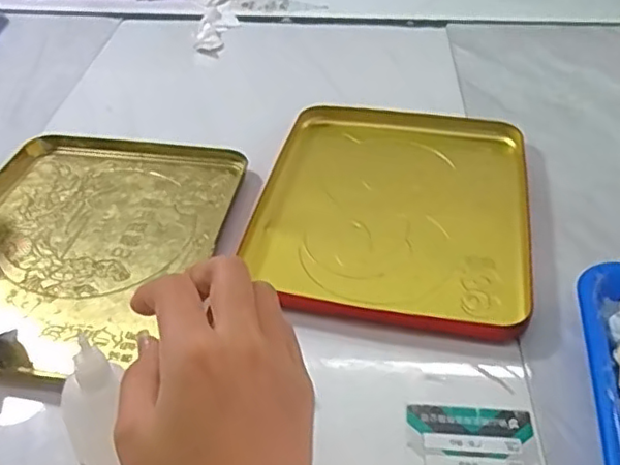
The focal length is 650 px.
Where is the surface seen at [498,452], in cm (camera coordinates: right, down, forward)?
(10.2, 11.9, 35.9)

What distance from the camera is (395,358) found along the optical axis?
0.401m

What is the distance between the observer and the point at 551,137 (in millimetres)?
595

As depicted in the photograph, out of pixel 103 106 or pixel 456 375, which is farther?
pixel 103 106

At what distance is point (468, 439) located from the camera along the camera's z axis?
0.364 m

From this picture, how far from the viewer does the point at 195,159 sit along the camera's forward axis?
56.0 cm

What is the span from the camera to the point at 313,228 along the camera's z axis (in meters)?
0.501

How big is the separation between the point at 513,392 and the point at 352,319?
0.341 ft

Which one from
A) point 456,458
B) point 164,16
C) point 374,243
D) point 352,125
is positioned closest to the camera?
point 456,458

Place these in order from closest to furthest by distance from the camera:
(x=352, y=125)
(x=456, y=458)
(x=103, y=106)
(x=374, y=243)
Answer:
1. (x=456, y=458)
2. (x=374, y=243)
3. (x=352, y=125)
4. (x=103, y=106)

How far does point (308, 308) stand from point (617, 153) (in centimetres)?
34.1

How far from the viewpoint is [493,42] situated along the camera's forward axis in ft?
2.445

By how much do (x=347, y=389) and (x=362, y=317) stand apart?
5.3 cm

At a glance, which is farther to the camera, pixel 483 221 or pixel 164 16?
pixel 164 16

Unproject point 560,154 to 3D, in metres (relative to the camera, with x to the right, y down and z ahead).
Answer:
(0.220, -0.068, 0.575)

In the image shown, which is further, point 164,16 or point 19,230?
point 164,16

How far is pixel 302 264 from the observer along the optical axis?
0.474 m

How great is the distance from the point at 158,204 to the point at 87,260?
77mm

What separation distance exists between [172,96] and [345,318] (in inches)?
15.78

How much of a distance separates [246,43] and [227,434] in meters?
0.586

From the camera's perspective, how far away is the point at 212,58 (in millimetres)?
726

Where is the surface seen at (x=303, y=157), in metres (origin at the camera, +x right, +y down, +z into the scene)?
(-0.006, -0.065, 0.562)

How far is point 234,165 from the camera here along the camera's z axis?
0.550 m
